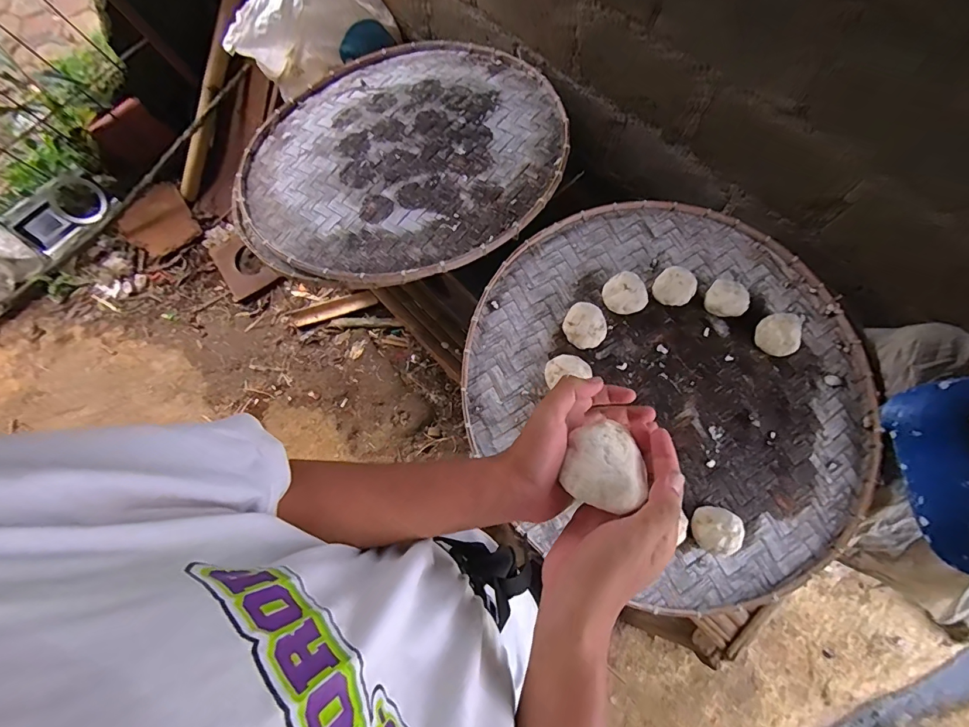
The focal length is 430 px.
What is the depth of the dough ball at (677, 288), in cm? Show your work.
Edge pixels: (651, 286), (697, 286)
Physical size: about 8.7 cm
Size in pixels = 697 - 651 = 46 px
Depth = focal length * physical size / size in pixels = 430 * 8.7 / 46 = 81.3 cm
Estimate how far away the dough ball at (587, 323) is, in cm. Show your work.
Edge pixels: (584, 301), (584, 350)
Physical size: about 8.7 cm
Size in pixels = 350 - 301 = 49 px
Depth = focal length * physical size / size in pixels = 430 * 8.7 / 49 = 76.3 cm
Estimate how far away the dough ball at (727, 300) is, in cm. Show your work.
Edge pixels: (704, 297), (750, 297)
Physical size: about 8.6 cm
Size in pixels = 750 - 704 = 46 px
Depth = focal length * physical size / size in pixels = 430 * 8.6 / 46 = 80.4 cm
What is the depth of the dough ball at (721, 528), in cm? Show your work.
Edge pixels: (691, 530), (745, 530)
Physical size: about 8.5 cm
Size in pixels = 745 - 691 = 54 px
Depth = focal length * physical size / size in pixels = 430 * 8.5 / 54 = 67.7 cm
